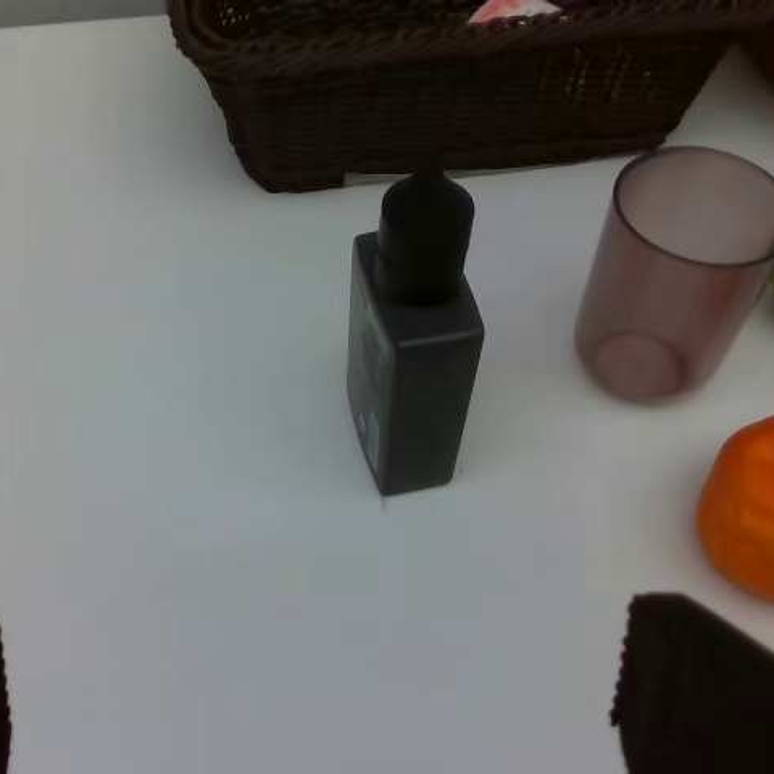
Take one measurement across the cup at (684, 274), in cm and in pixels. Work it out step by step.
Real size ≈ 11.5 cm
Opposite edges: (647, 404), (720, 150)
Size in the image = √((720 − 647)² + (404 − 150)²) = 264 px
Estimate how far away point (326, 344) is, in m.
0.486
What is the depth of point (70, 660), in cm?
38.4
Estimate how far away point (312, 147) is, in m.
0.523
